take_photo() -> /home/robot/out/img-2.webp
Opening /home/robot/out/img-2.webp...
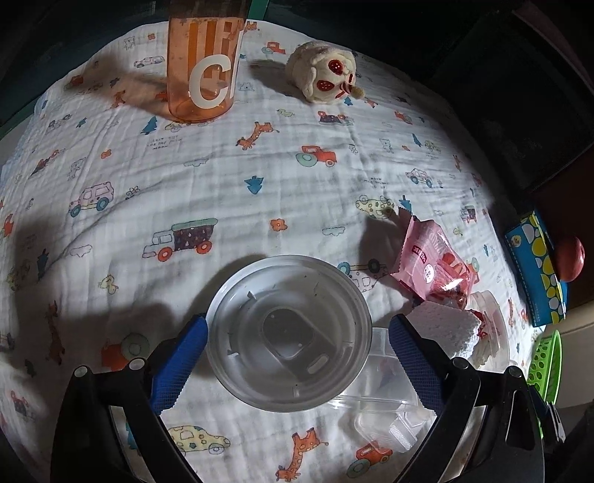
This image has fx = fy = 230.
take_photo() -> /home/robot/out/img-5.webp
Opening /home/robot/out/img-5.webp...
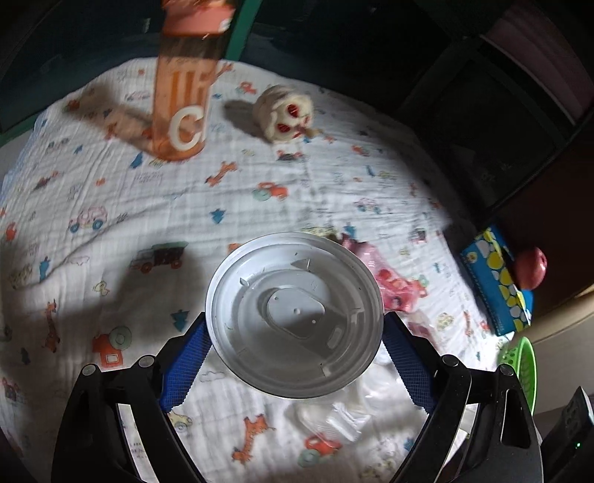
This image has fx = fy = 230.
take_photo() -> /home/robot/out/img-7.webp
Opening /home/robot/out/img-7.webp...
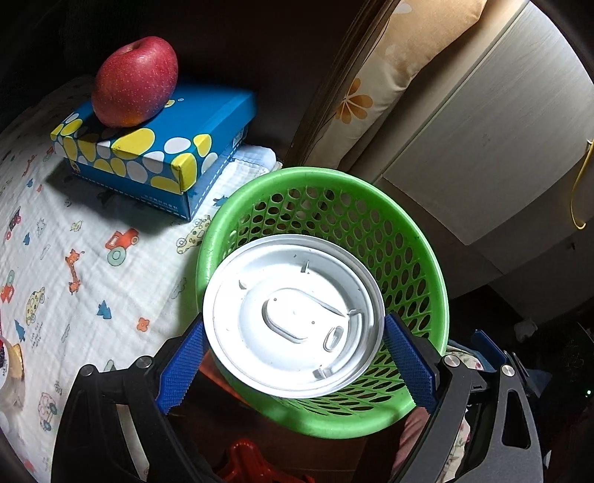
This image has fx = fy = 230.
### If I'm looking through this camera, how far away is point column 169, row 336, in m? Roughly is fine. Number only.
0.16

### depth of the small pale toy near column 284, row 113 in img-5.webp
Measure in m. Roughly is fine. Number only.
0.27

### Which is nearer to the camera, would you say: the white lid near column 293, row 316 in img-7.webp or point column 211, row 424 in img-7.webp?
white lid near column 293, row 316 in img-7.webp

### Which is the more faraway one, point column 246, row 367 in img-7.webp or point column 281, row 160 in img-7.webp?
point column 281, row 160 in img-7.webp

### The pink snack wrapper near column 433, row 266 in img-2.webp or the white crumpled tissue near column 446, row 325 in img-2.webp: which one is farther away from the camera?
pink snack wrapper

